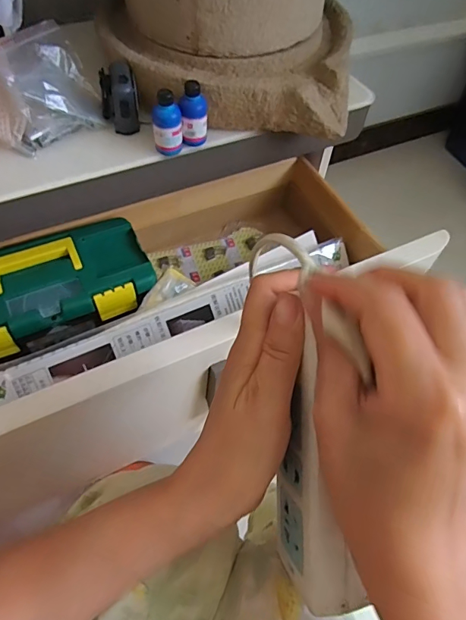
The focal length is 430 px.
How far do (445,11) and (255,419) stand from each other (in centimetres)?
113.6

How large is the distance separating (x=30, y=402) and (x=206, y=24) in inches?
15.16

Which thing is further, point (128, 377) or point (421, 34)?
point (421, 34)

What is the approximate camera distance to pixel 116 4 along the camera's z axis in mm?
494

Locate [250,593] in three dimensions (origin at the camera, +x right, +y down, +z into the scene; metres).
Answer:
(0.010, 0.164, 0.249)

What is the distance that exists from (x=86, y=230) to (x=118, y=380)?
0.248 m

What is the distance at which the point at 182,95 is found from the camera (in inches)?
16.87

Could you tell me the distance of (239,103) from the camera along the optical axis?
44.4cm

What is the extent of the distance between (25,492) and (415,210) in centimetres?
116.3

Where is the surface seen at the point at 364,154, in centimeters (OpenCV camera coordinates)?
(36.6, -43.3, 120.0)

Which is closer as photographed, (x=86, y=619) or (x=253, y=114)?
(x=86, y=619)

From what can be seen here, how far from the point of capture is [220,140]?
0.475 meters

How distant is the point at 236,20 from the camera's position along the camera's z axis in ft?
1.360

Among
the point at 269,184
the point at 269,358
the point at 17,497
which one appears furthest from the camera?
the point at 269,184

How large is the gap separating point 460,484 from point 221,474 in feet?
0.327

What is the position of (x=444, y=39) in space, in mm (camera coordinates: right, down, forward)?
(492, -631, 1004)

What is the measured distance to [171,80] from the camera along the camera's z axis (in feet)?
1.417

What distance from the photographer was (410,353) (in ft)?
0.488

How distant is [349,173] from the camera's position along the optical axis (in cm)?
125.4

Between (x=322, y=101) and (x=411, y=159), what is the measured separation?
0.875m

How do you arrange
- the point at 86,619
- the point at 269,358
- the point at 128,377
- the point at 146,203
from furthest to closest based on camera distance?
the point at 146,203
the point at 128,377
the point at 86,619
the point at 269,358

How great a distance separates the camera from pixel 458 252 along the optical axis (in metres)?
1.194

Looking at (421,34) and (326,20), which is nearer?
(326,20)
